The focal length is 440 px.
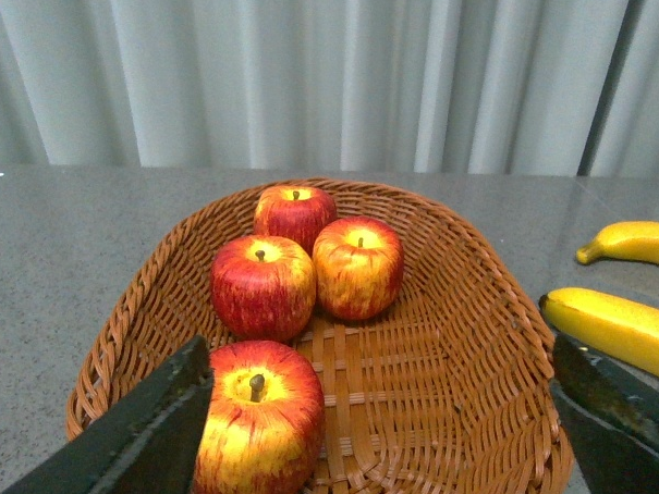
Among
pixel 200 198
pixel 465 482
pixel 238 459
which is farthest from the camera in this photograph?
pixel 200 198

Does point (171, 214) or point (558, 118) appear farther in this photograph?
point (558, 118)

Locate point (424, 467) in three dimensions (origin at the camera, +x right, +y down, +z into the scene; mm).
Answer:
(49, 114, 222)

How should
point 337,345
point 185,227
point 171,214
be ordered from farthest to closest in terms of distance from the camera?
point 171,214 → point 185,227 → point 337,345

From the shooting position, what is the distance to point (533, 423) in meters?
0.194

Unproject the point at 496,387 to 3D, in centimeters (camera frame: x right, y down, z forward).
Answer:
(9.0, 7.6, 23.3)

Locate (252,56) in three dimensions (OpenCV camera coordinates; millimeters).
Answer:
(-100, -248, 564)

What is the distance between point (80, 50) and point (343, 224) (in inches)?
20.13

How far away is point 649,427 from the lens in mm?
70

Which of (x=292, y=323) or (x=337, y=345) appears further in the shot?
(x=337, y=345)

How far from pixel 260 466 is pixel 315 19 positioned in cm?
56.5

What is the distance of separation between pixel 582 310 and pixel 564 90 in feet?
1.318

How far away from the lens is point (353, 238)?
30.8cm

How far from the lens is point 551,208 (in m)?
0.534

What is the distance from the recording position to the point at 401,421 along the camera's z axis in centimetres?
24.7

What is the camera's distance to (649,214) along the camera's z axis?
1.713 feet

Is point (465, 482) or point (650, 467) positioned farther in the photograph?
point (465, 482)

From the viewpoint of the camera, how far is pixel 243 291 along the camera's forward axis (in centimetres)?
26.2

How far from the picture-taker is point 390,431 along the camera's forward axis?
0.792ft

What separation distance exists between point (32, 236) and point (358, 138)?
16.58 inches

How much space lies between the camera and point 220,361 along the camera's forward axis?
0.644ft

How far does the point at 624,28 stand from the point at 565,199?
22.9 centimetres

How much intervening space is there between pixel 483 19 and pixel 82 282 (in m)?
0.564
